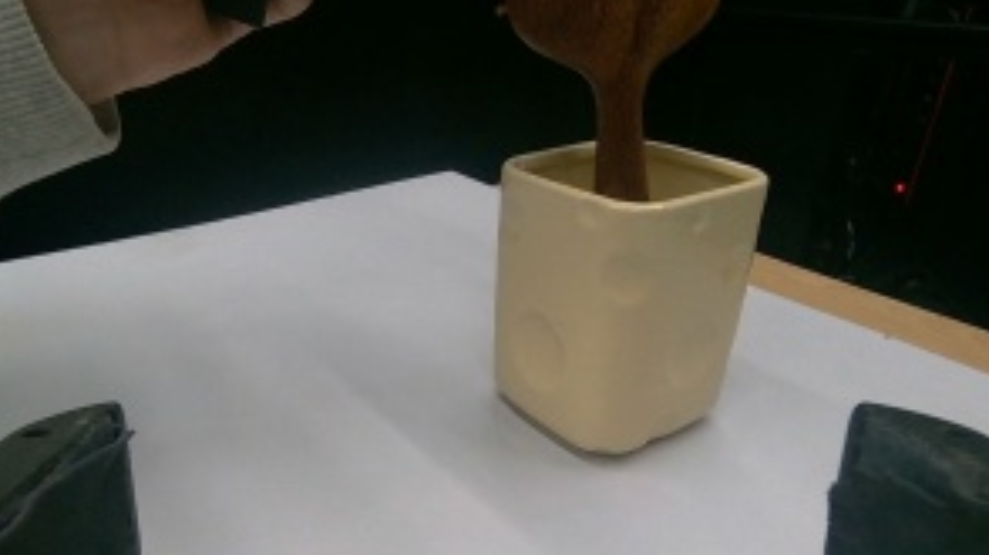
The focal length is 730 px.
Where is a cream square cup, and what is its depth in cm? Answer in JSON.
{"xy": [620, 287], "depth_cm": 25.9}
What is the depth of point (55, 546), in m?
0.07
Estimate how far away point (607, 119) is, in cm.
28.2
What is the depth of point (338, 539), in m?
0.27
